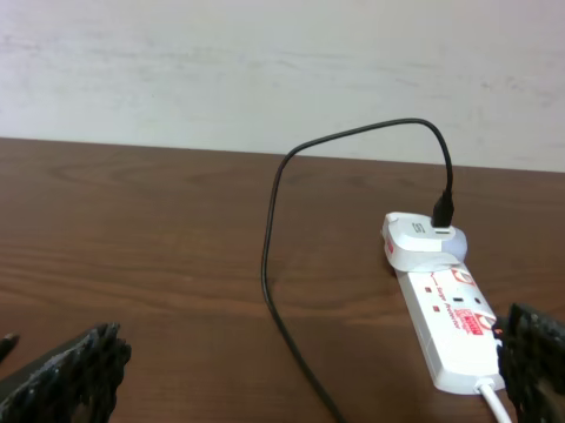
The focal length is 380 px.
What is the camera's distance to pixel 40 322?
1.007ft

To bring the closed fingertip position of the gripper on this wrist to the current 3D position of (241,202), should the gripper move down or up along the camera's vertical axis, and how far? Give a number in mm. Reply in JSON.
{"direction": "up", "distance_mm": 45}

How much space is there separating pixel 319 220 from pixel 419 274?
14.7 cm

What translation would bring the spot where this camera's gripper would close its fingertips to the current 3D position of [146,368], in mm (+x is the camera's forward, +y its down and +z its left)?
(179, 77, 100)

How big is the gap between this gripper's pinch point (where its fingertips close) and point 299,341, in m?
0.21

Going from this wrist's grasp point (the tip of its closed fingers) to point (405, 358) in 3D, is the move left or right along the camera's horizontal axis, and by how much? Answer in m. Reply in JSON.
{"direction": "right", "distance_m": 0.090}

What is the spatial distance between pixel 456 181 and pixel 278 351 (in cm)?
39.8

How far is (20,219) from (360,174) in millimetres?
428

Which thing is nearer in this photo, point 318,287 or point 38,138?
point 318,287

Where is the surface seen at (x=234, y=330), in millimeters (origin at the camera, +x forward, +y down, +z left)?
(306, 95, 38)

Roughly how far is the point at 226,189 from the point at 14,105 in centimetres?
36.8

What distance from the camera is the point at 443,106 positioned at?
567 mm

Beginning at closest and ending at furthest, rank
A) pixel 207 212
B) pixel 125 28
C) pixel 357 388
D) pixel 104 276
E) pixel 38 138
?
pixel 357 388 < pixel 104 276 < pixel 207 212 < pixel 125 28 < pixel 38 138

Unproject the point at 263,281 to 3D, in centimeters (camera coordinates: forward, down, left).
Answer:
(35.2, 6.4, 1.8)

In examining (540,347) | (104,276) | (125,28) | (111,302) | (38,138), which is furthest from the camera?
(38,138)

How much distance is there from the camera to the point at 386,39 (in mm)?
523

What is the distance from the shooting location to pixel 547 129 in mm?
579

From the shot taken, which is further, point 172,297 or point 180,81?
point 180,81

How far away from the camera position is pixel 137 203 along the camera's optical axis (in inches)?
18.34

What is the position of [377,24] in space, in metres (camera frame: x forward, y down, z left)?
(0.514, -0.257, -0.130)

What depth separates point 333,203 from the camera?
1.583 ft

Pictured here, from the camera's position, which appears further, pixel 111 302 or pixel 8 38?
pixel 8 38

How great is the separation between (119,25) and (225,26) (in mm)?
145

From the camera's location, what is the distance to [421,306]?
0.30 metres

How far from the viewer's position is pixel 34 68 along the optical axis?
0.56 meters

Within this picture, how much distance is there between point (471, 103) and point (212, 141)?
1.317 feet

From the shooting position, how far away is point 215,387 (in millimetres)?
263
